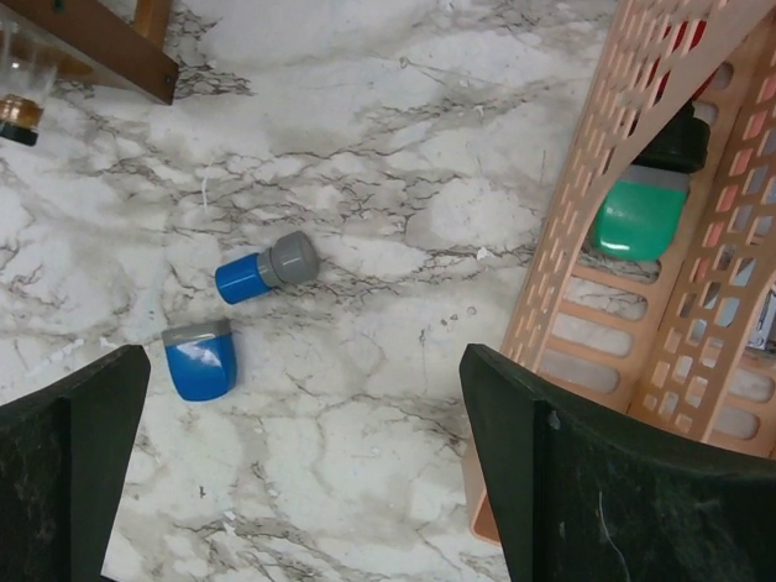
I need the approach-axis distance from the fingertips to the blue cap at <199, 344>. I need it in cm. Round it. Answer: 12 centimeters
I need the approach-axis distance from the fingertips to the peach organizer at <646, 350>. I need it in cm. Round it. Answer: 10 centimeters
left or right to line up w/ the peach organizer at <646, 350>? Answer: right
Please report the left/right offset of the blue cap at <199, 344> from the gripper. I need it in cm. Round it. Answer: left: 8 centimeters
